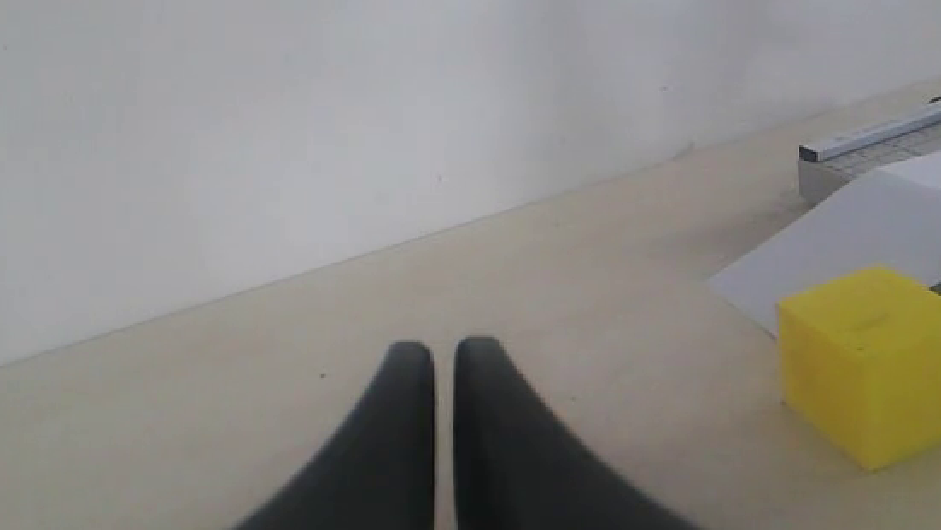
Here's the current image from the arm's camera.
<question>Distance of the cube at column 882, row 354 from the gripper fingertips? I need it in cm. Number only.</question>
<answer>29.8</answer>
